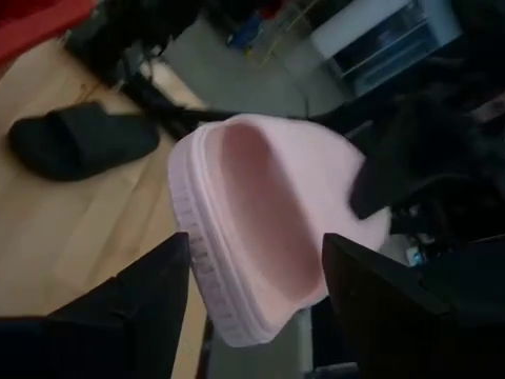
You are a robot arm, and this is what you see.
- need width of the black slide at (71, 143)
- 0.099 metres
- Which object, the pale pink slide at (262, 170) or the black slide at (71, 143), has more distance to the camera?
- the black slide
- Tell me how far it is between the black slide at (71, 143) and the pale pink slide at (262, 170).
- 0.390 metres
